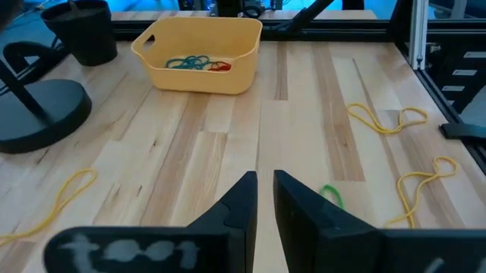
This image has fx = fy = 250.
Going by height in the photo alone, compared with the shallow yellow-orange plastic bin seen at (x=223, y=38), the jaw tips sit lower.
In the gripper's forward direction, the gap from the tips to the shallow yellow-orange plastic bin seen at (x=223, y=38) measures 42 cm.
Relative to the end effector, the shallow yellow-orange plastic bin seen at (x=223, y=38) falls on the left.
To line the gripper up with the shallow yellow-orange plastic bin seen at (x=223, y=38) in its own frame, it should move 5 cm to the left and 8 cm up.
